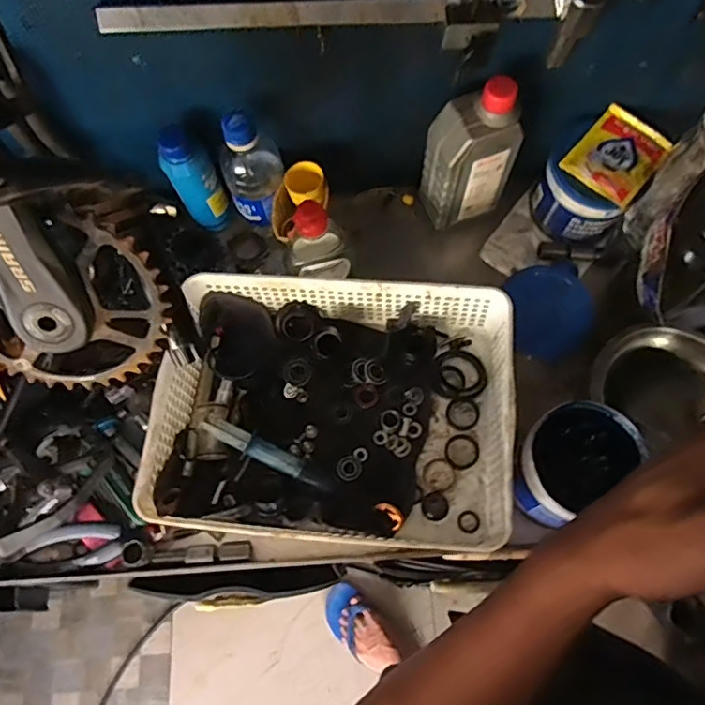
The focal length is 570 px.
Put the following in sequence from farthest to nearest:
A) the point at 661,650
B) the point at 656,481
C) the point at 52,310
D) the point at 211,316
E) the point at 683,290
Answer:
the point at 661,650 → the point at 211,316 → the point at 683,290 → the point at 52,310 → the point at 656,481

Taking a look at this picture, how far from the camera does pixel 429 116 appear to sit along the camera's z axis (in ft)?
1.862

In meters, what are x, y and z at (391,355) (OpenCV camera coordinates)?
(0.041, 0.003, 0.612)

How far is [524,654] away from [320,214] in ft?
1.258

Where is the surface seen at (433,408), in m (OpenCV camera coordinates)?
(0.085, 0.058, 0.599)

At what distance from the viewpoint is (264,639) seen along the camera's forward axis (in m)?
1.322

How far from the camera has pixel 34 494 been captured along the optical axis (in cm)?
48.6

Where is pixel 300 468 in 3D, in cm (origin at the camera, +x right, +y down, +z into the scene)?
(-5.1, 11.3, 55.9)

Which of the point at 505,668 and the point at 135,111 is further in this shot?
the point at 135,111

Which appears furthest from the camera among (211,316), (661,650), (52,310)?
(661,650)

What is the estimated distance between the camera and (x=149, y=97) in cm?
55.6

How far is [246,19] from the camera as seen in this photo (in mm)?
451

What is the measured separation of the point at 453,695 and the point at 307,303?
39.6 centimetres

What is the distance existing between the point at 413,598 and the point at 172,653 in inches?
22.26

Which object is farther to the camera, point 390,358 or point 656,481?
point 390,358

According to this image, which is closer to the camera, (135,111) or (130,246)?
(130,246)

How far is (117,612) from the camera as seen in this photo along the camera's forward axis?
4.396 ft

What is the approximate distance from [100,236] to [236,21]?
0.225m

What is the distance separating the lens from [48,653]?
1.325 m

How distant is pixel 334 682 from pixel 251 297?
40.50 inches

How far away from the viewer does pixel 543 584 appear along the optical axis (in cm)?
28.9

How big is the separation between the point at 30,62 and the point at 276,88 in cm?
21.4

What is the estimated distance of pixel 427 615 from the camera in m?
1.285
